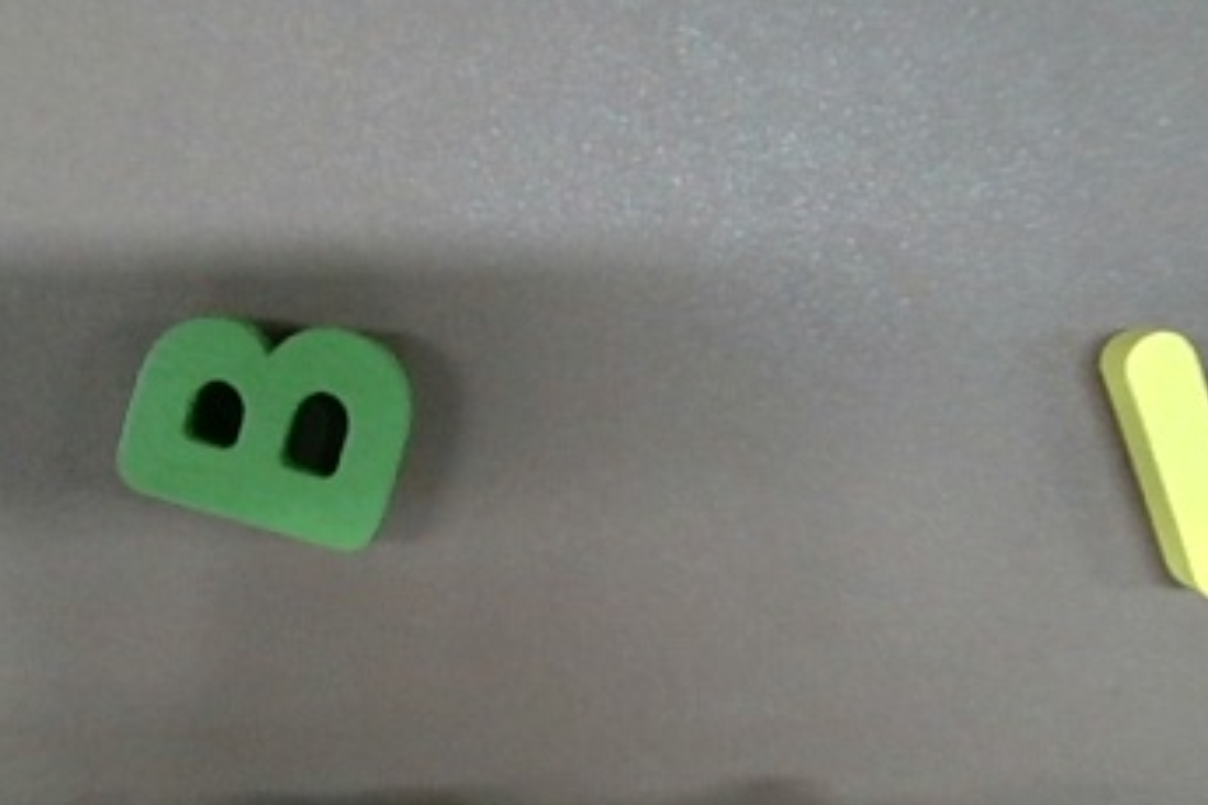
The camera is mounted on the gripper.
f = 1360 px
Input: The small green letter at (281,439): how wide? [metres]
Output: Roughly 0.022 metres.
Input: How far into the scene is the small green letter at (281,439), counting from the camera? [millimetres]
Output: Roughly 155 millimetres.
